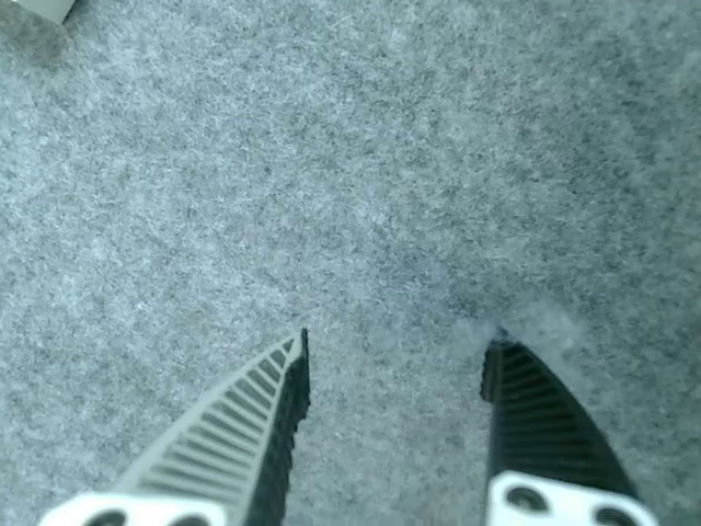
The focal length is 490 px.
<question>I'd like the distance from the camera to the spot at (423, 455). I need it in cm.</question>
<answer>17.7 centimetres</answer>
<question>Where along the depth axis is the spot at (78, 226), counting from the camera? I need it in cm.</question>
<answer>17.3 centimetres</answer>
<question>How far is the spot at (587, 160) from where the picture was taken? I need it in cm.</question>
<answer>15.9 centimetres</answer>
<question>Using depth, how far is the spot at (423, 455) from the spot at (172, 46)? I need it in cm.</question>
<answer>16.3 centimetres</answer>
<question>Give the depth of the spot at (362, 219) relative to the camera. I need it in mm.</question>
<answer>166 millimetres</answer>
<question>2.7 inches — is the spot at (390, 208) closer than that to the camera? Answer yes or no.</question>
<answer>no</answer>
